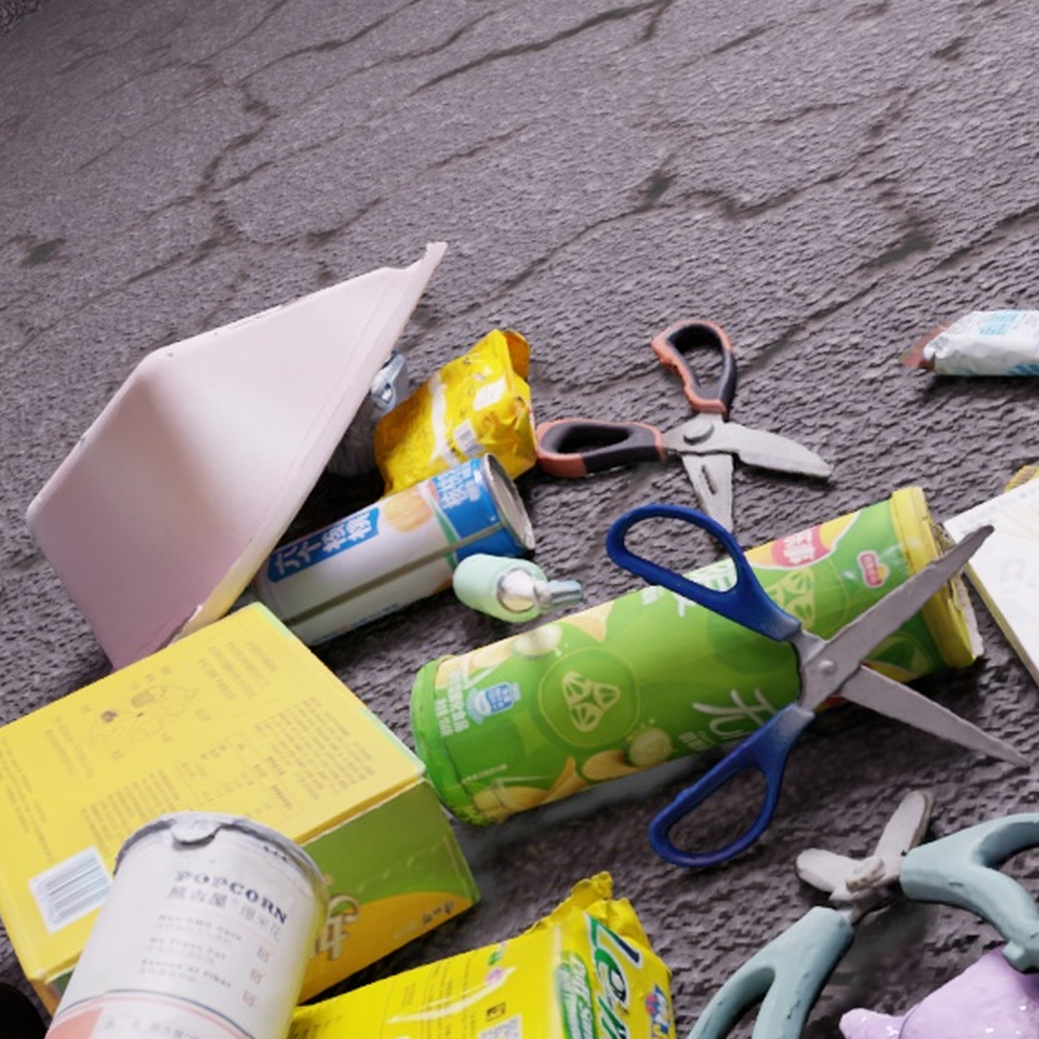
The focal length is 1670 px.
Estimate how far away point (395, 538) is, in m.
0.81
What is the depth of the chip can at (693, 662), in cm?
65.1
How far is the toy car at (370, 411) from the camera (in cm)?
99.3
